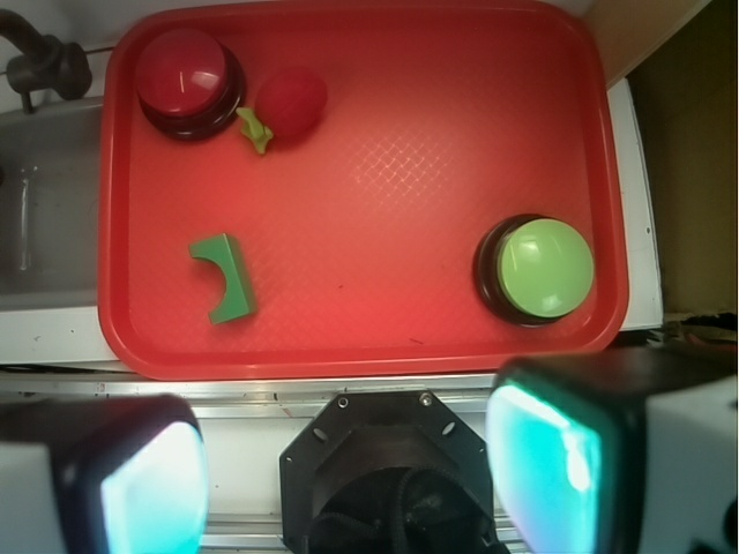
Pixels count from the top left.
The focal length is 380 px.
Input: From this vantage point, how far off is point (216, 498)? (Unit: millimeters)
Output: 285
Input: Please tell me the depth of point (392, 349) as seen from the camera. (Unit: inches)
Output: 11.6
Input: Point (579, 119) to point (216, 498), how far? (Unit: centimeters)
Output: 42.7
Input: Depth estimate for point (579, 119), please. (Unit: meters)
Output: 0.311
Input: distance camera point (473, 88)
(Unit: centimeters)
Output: 31.3
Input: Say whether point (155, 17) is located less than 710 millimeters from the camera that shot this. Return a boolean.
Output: True
